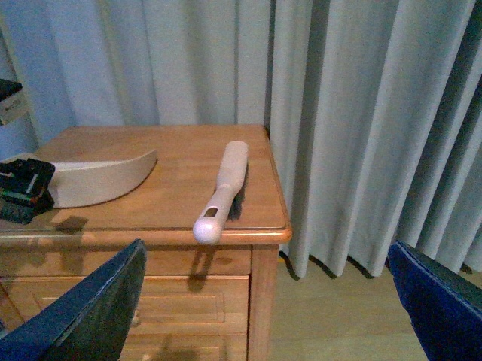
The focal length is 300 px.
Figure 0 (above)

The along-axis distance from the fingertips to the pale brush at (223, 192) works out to 8.4 inches.
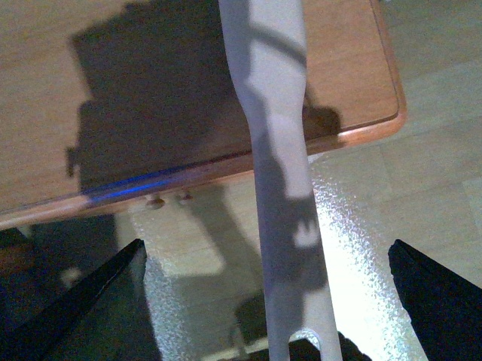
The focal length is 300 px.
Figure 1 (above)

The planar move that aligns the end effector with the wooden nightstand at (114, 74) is 3.7 inches left and 1.3 inches up.
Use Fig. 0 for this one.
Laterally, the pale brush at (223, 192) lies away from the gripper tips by 1.1 inches left.
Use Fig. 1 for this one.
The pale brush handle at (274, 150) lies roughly 1.9 inches from the fingertips.
